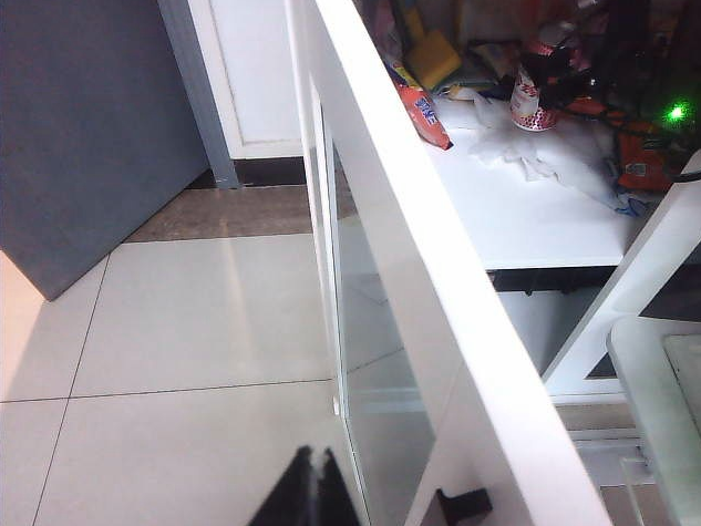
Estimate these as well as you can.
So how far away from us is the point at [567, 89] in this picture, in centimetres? Depth: 50.9 cm.
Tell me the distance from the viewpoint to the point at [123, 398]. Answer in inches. Approximately 41.9 in.
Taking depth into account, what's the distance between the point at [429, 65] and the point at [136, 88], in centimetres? Approximately 67.5 cm.
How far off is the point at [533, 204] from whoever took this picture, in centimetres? That's 70.7 cm.
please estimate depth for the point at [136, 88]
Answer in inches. About 44.3 in from the camera.
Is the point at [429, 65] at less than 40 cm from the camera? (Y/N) N.
